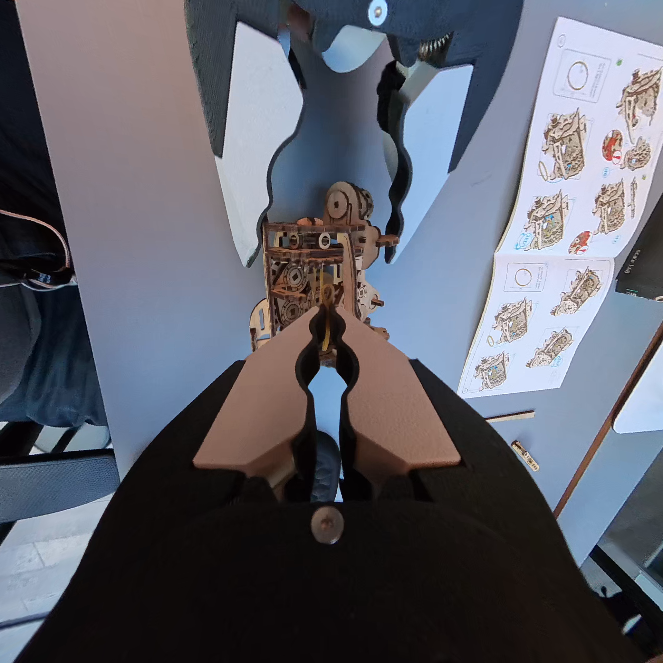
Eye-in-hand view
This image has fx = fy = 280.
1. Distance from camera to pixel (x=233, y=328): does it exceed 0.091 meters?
Yes.
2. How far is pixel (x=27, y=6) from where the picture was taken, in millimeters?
About 131 millimeters.
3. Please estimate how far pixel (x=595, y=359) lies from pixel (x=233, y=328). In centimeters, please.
About 40.7 centimeters.
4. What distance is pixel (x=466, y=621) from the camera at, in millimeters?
About 40 millimeters.
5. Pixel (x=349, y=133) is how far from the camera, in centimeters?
About 18.2 centimeters.
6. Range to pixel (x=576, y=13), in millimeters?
About 186 millimeters.
